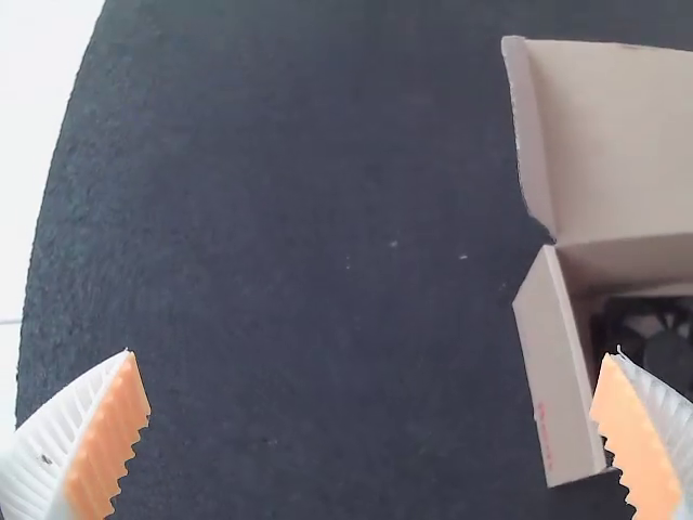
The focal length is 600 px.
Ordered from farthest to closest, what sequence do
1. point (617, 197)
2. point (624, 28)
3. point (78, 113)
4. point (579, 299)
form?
point (624, 28) > point (78, 113) > point (579, 299) > point (617, 197)

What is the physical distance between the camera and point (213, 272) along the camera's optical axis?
1.314 feet

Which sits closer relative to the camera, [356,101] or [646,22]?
[356,101]

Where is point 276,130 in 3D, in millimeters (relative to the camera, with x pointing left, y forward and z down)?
(77, 457, -111)

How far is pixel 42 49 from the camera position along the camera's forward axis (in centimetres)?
52.6

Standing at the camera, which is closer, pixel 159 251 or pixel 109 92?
pixel 159 251

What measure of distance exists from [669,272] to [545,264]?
124 mm

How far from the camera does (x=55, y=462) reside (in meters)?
0.087

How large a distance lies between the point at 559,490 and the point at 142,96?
0.459 m

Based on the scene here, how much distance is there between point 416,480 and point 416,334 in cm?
9.5

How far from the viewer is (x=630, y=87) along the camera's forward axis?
12.77 inches

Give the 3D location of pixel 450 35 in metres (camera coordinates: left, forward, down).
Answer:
(-0.072, 0.515, -0.219)

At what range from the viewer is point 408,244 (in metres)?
0.412

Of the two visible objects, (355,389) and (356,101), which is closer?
(355,389)

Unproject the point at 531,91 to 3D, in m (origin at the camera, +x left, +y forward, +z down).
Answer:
(-0.084, 0.296, -0.095)

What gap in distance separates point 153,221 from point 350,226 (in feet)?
0.486

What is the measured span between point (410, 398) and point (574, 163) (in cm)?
17.3

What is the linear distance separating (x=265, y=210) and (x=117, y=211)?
0.121 meters

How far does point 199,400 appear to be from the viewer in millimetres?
361

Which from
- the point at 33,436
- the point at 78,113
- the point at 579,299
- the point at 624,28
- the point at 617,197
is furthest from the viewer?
the point at 624,28

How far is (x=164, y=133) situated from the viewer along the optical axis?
0.457 metres

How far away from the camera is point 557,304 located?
30.7 centimetres

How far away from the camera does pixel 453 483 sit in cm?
34.0
